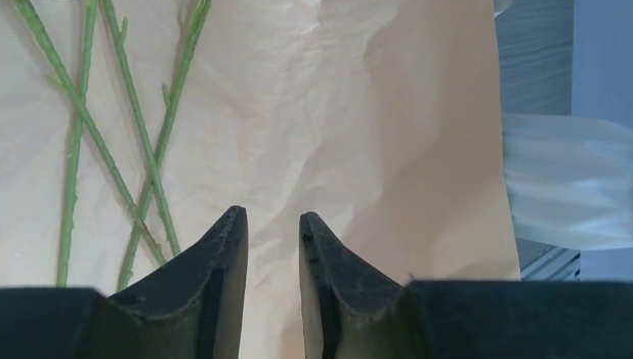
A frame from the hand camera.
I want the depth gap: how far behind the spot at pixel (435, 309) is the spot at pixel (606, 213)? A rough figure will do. about 21 cm
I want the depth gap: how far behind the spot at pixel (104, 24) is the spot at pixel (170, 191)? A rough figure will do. about 4 cm
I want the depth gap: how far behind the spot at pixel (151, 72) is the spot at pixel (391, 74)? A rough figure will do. about 5 cm
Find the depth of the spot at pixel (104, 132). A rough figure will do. about 26 cm
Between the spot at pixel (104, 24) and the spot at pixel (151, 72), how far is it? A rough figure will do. about 4 cm
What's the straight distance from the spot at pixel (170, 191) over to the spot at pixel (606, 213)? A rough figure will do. about 25 cm
